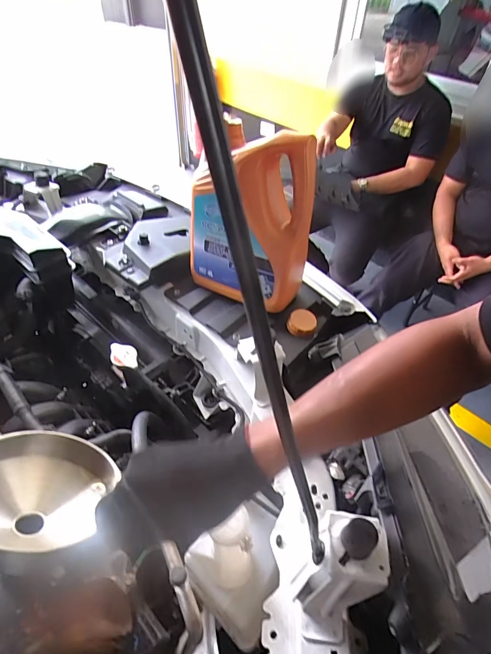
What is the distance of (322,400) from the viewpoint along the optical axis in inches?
13.82

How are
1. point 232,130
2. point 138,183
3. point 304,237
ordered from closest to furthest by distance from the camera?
point 232,130 < point 304,237 < point 138,183

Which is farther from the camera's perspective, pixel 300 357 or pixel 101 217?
pixel 101 217

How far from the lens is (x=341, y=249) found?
1.671 meters

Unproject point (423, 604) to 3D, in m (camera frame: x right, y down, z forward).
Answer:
(0.161, 0.252, 0.344)

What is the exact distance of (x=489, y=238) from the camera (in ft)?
4.497

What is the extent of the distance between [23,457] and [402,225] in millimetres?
1711

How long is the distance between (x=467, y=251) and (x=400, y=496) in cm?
136.3

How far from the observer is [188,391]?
71.9cm

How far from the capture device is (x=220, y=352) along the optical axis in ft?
2.144

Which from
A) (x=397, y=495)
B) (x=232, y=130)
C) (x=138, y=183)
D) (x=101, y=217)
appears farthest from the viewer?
(x=138, y=183)

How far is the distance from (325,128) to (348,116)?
0.701 ft

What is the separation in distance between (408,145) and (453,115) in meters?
0.181

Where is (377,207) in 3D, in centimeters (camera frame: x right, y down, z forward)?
(55.9, -50.6, 161.1)

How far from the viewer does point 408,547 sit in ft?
1.262

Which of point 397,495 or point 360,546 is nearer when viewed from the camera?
point 360,546

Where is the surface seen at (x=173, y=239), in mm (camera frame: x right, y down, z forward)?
(-149, -180, 778)

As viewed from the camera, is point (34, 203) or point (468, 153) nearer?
point (34, 203)

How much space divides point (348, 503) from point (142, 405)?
1.351 feet

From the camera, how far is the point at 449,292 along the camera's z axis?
193.5 centimetres

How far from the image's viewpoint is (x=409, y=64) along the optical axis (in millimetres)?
1357

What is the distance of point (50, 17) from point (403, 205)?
1.420 m

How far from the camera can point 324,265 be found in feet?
6.845
